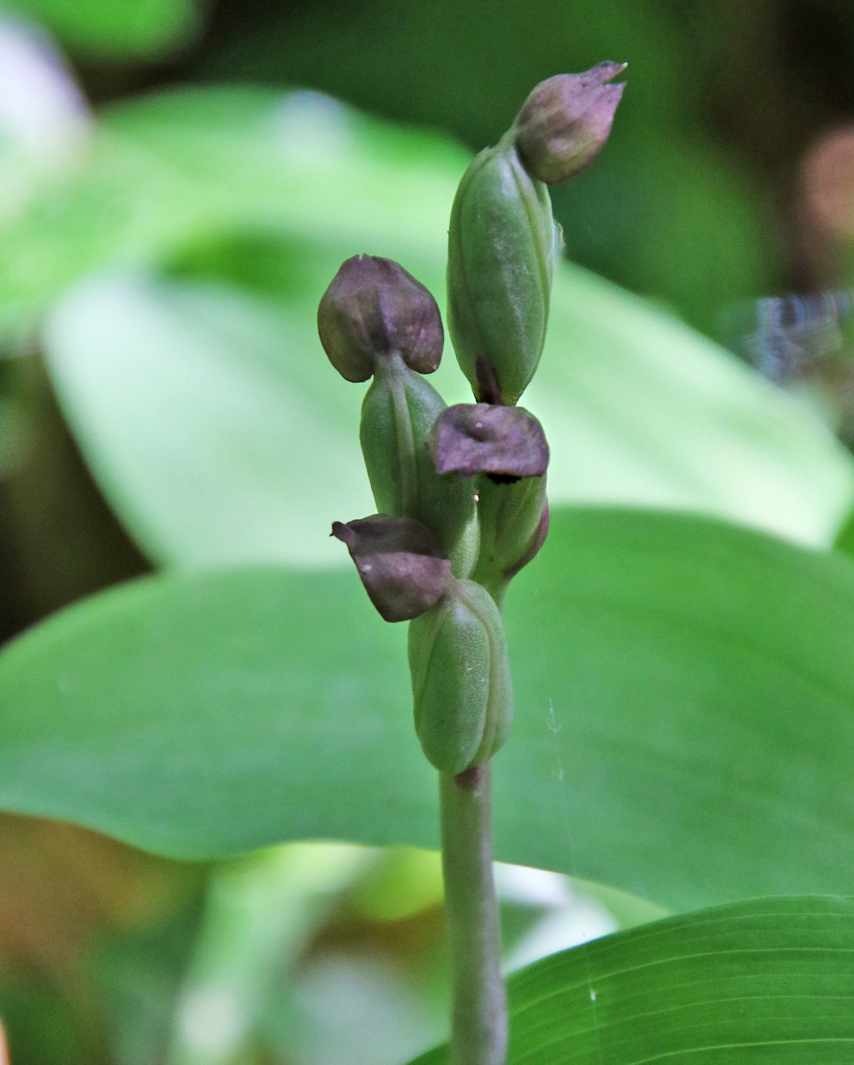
**Question:** Measure the width of the green ribbed capsule at pixel (x=501, y=272) from the image.
**Answer:** 0.008 m

**Question:** The green ribbed capsule at pixel (x=501, y=272), length end to end?
**Answer:** 0.020 m

**Question:** How far back from the lens is the maroon tinted bud at pixel (x=378, y=319)?
**Answer:** 0.124 m

